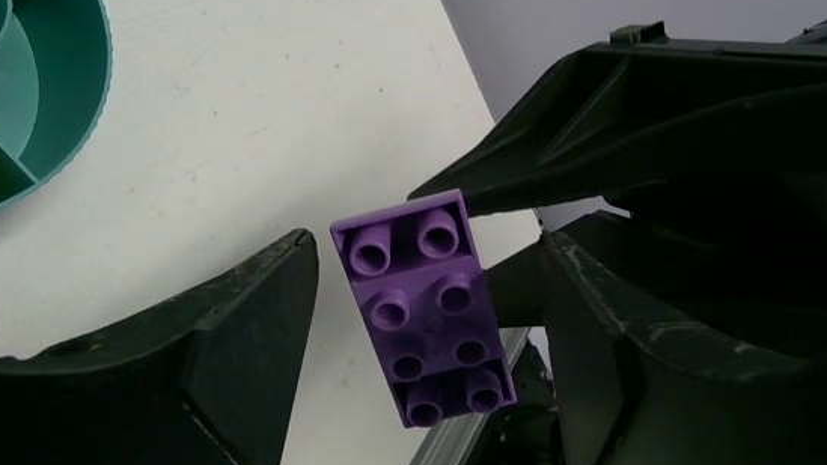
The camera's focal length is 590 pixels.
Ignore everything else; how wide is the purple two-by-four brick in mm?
31 millimeters
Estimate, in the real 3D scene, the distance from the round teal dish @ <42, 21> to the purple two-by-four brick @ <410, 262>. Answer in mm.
228 millimeters
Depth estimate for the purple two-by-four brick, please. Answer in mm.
140 millimeters
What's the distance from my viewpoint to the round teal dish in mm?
261 millimeters
